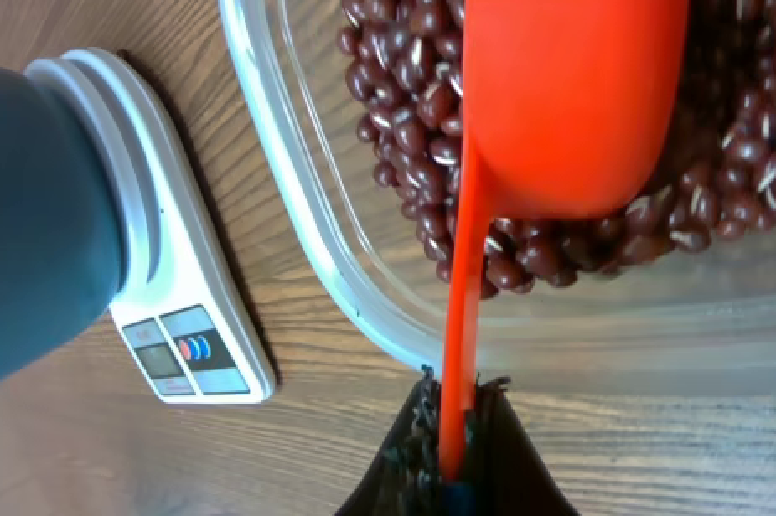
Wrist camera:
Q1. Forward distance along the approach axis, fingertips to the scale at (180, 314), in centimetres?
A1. 17.8 centimetres.

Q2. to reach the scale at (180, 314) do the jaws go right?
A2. Nope.

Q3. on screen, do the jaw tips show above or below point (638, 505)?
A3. Above.

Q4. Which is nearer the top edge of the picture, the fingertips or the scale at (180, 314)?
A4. The scale at (180, 314).

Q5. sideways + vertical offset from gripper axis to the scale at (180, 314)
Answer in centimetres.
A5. 16.4 centimetres to the left / 10.6 centimetres down.

